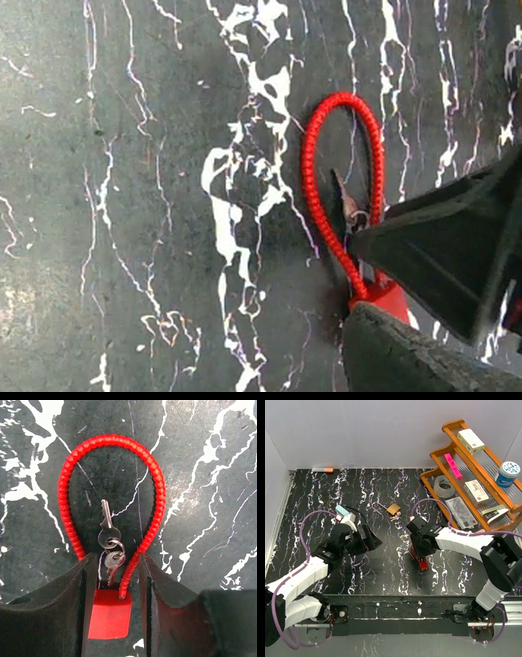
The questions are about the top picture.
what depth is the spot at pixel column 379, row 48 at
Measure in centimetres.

~36.0 centimetres

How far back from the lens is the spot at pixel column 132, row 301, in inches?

~9.7 inches

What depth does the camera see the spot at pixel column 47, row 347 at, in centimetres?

~21.9 centimetres

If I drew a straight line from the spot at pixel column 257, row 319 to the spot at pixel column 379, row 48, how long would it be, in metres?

~0.163 metres

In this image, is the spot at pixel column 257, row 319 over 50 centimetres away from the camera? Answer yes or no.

no

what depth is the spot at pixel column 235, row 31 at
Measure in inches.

~11.1 inches

